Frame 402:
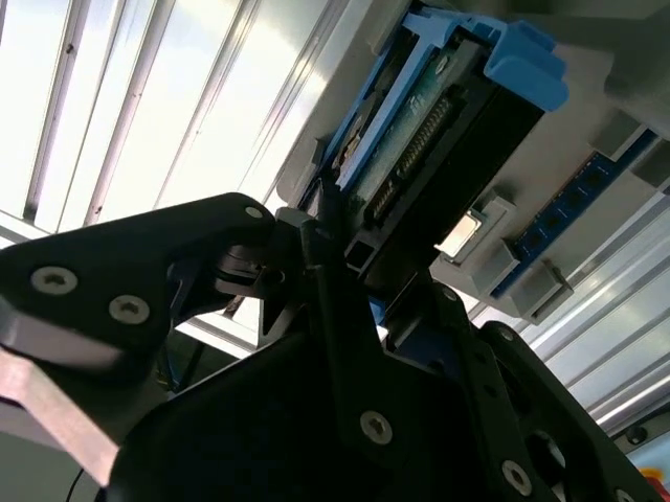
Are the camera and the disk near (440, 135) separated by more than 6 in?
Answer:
no
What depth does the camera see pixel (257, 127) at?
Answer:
10.1 in
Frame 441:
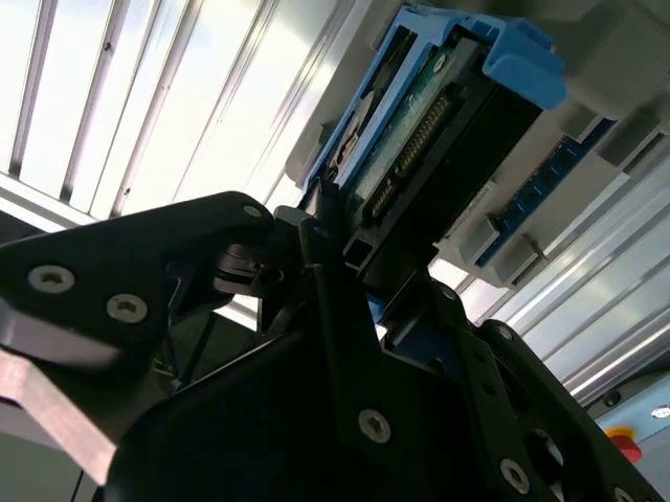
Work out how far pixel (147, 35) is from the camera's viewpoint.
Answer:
10.6 in
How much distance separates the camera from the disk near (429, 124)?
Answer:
4.2 in
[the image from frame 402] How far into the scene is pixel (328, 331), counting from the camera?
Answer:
3.1 in
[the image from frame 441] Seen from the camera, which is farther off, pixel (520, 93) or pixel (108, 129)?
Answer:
pixel (108, 129)
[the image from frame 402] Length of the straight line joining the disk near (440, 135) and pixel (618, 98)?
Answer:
1.9 in
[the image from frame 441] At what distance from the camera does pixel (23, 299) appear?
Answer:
2.4 in
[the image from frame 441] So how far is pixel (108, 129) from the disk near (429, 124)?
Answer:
11.0 in
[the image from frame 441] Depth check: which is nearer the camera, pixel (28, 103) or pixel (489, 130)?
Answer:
pixel (489, 130)
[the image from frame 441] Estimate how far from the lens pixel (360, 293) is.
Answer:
3.7 in
